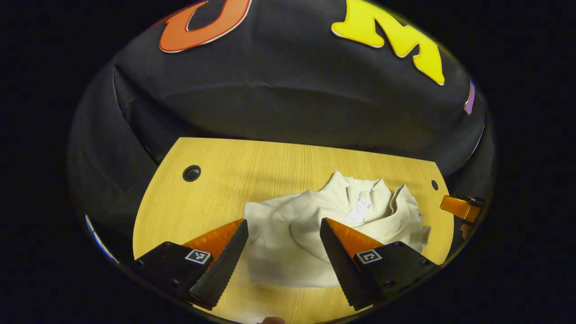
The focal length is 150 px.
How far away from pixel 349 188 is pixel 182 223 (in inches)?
17.39

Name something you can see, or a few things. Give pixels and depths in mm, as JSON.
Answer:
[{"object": "cream garment", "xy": [288, 243], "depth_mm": 258}, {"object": "wooden table", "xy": [270, 167], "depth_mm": 404}]

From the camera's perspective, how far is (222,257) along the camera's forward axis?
7.3 cm

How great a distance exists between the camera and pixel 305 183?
368mm

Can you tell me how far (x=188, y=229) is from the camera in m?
0.256

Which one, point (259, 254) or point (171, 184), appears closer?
point (259, 254)

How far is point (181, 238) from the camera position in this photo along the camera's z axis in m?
0.233

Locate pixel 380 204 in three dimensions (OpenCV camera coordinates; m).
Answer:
(0.251, 0.116, 0.316)

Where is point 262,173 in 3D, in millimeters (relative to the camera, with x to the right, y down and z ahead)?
(-68, 19, 389)

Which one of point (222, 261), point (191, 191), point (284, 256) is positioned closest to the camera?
point (222, 261)

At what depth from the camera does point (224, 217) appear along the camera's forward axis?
29.6 centimetres

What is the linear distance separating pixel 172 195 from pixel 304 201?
0.370 metres

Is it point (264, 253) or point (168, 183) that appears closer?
point (264, 253)

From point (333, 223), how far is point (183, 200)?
375 mm

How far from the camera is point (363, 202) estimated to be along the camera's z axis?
324 millimetres

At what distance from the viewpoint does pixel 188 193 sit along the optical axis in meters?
0.322

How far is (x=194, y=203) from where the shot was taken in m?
0.306

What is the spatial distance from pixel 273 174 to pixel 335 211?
0.639 feet
